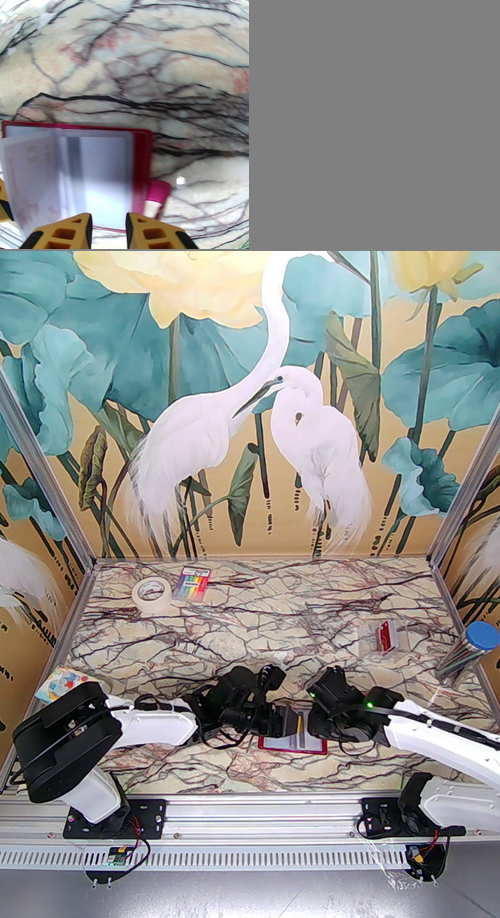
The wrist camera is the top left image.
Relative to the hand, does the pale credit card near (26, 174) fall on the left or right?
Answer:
left
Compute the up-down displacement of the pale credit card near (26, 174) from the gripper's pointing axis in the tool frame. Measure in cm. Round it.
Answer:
up by 1
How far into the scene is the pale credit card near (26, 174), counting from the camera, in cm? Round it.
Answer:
10
